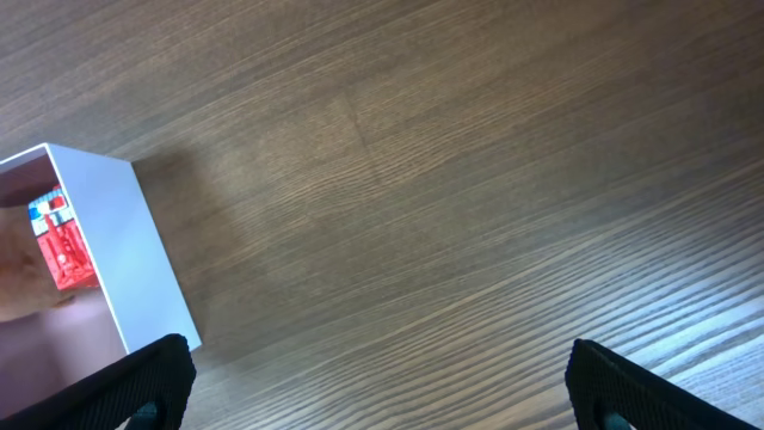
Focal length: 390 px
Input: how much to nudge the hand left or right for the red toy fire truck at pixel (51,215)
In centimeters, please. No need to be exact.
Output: Left: 26 centimeters
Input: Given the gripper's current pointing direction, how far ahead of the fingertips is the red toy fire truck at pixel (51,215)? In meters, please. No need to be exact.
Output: 0.20 meters
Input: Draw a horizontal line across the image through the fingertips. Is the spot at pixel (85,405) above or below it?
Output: Below
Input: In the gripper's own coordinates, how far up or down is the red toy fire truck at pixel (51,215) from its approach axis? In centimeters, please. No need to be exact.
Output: Down: 5 centimeters
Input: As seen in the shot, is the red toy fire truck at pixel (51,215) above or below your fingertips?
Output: Above
